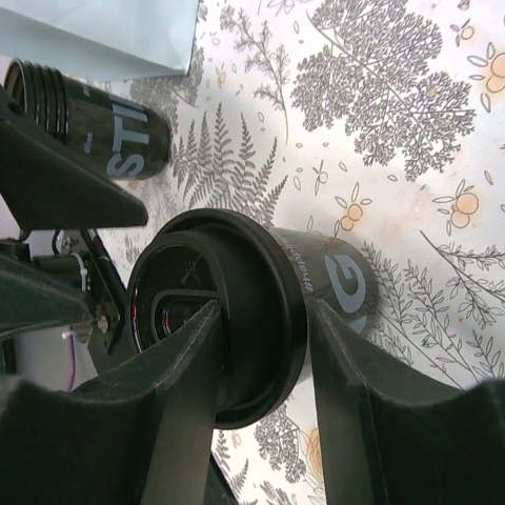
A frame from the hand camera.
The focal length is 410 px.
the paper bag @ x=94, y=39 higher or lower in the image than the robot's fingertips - higher
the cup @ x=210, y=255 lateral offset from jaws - 2.0 centimeters to the left
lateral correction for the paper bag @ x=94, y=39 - 12.6 centimeters to the left
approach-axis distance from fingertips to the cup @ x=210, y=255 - 1.3 centimeters
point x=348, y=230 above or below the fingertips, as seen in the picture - above
